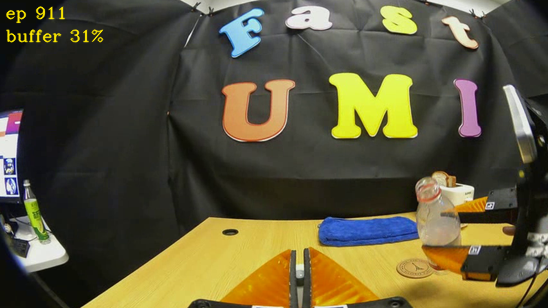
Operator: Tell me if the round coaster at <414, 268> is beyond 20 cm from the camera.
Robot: yes
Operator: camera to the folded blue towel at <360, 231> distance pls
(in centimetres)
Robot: Close to 48.6 cm.
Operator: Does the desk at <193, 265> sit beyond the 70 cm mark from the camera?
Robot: no
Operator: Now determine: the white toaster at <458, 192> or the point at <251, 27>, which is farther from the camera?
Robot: The point at <251, 27> is deeper.
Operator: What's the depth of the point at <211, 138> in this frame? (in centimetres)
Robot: About 75.1 cm from the camera.
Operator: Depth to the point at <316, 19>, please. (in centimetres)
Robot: Maybe 72.5 cm.
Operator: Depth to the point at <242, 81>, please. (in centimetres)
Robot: Around 78.3 cm.
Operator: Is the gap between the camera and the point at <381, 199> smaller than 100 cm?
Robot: yes
